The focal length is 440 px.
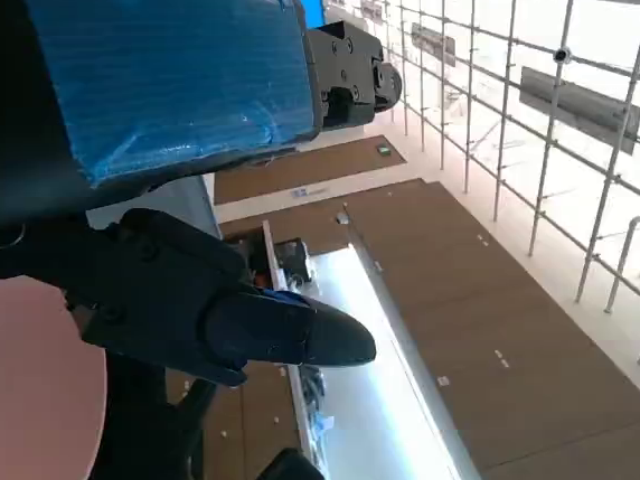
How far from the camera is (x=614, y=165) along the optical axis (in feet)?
10.242

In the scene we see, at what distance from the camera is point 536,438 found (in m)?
2.334

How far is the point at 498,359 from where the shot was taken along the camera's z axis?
272.4 centimetres

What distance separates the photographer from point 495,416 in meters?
2.446

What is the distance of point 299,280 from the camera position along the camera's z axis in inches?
139.17

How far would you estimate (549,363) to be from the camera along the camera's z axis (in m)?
2.677

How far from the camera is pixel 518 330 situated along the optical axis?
288.7cm

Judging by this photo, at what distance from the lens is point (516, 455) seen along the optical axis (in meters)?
2.274

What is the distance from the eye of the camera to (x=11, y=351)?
11.97 inches
